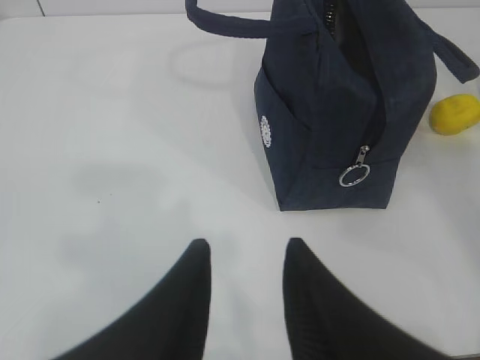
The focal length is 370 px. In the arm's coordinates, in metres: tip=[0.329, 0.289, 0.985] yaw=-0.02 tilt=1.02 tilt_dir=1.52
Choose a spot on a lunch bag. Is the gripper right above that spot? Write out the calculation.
Lunch bag: pixel (337, 113)
Going straight down, the gripper lands: below the picture
Gap right in the picture ≈ 0.085 m
Gap up in the picture ≈ 0.179 m
Picture right, in the arm's axes = (cos(yaw), sin(yaw)) = (cos(-0.02), sin(-0.02)) = (1.000, -0.020)
Picture up, in the arm's axes = (-sin(yaw), cos(yaw)) = (0.020, 1.000)
Move = gap right · picture right + gap up · picture up = 0.085 · (1.000, -0.020) + 0.179 · (0.020, 1.000) = (0.089, 0.177) m
Target = tip + move = (0.329, 0.289) + (0.089, 0.177) = (0.418, 0.466) m
Length of the move = √(0.089² + 0.177²) = 0.198 m
Lined up (within 0.02 m)? 0.198 ≥ 0.02, so no
